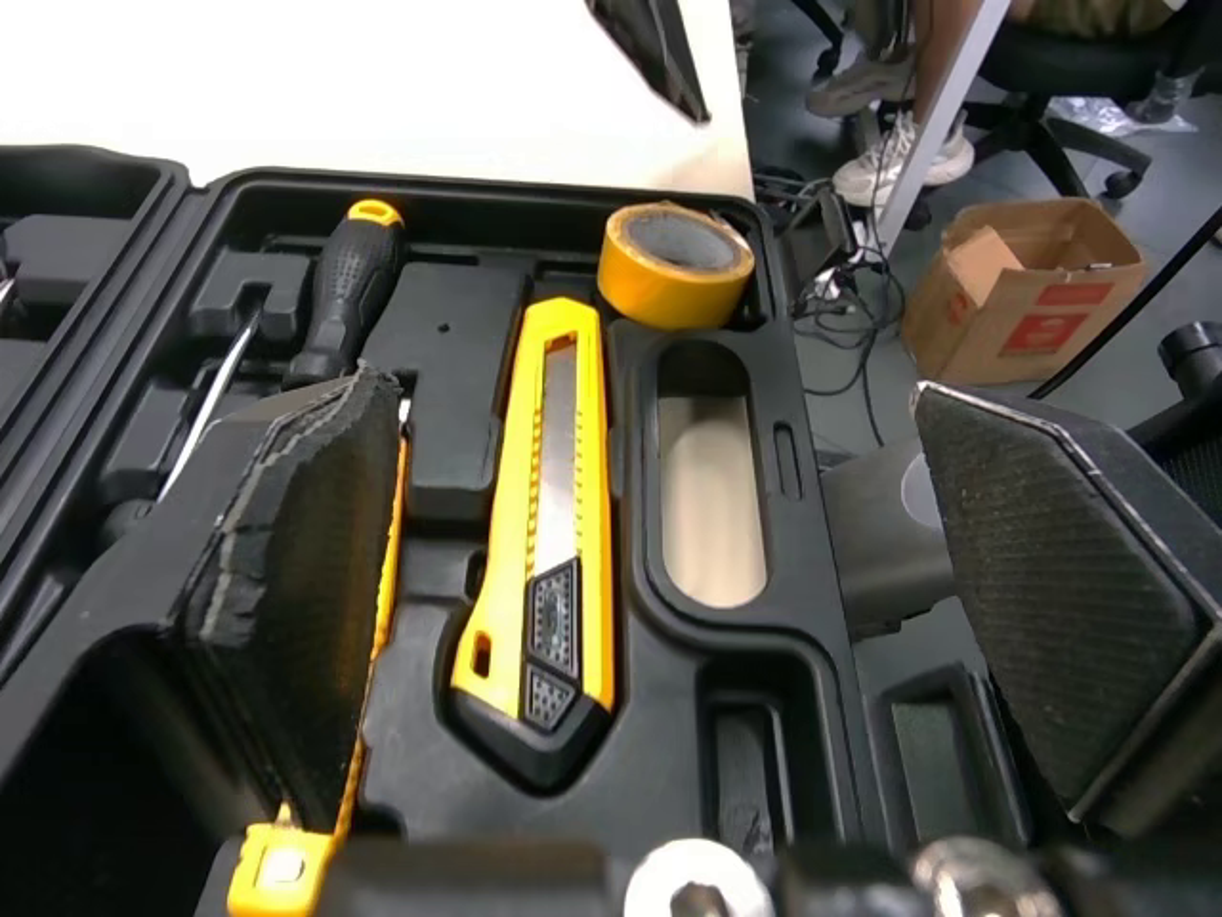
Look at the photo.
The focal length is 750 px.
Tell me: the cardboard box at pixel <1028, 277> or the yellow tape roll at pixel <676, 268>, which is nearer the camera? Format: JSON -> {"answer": "yellow tape roll"}
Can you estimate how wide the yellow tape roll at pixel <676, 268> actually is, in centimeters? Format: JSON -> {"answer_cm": 4}
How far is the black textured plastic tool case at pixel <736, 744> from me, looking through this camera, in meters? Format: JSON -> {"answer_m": 0.17}
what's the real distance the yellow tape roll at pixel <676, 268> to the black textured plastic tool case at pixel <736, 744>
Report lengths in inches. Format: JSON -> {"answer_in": 5}
